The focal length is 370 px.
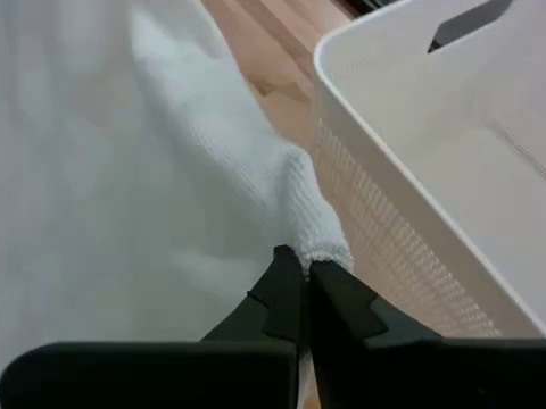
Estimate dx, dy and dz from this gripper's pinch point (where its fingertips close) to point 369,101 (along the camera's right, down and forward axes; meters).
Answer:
(0.054, -0.089, 0.142)

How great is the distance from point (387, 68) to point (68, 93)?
0.830 ft

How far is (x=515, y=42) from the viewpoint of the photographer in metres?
0.288

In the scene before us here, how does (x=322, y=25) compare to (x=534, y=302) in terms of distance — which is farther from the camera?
(x=322, y=25)

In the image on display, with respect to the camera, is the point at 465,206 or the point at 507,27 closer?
the point at 507,27

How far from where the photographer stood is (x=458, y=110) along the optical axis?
0.339 meters

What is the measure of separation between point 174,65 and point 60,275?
0.194 m

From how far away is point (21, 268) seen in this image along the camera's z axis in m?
0.316

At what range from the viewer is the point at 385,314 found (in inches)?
2.64

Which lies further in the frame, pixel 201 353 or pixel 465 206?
pixel 465 206

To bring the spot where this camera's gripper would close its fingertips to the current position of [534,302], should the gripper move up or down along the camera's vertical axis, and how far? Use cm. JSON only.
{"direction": "down", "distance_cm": 6.9}

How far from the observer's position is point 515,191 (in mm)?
357

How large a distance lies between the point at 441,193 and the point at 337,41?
22.6cm

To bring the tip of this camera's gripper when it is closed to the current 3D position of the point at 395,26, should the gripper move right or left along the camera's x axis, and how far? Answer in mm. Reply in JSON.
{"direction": "right", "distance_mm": 55}

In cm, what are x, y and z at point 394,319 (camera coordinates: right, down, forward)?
(2.1, 2.0, 6.5)

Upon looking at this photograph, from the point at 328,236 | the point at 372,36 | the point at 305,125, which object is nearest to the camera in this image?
the point at 328,236

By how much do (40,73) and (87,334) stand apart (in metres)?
0.226

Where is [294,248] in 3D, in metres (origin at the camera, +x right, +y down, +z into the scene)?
(0.006, 0.012, 0.105)

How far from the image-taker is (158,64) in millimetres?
246

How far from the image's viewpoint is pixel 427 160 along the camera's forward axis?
36.7cm

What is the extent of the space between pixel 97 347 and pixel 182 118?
0.642 ft

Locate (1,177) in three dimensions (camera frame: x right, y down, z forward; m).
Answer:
(-0.251, -0.025, 0.341)

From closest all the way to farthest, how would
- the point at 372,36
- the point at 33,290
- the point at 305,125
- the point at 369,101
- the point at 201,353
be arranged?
the point at 201,353
the point at 372,36
the point at 369,101
the point at 33,290
the point at 305,125

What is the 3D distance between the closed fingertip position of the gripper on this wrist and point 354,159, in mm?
89

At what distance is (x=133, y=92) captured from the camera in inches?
10.56

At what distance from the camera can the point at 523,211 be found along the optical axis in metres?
0.350

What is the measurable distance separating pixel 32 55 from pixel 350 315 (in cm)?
37.5
